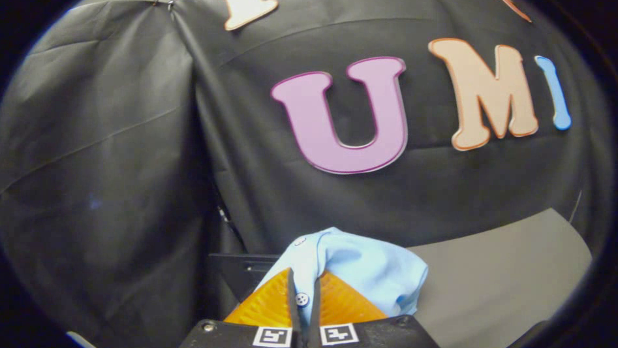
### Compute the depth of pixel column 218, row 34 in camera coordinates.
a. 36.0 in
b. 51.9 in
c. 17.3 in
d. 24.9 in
c

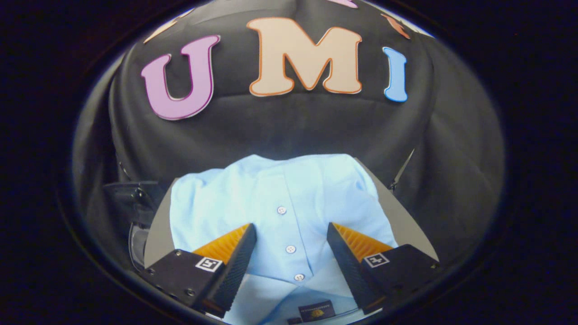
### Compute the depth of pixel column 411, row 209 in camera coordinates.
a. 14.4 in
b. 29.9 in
b

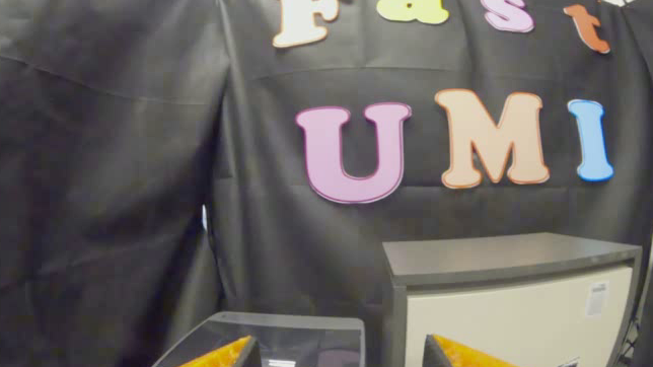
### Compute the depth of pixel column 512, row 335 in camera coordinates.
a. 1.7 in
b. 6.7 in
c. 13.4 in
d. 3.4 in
c

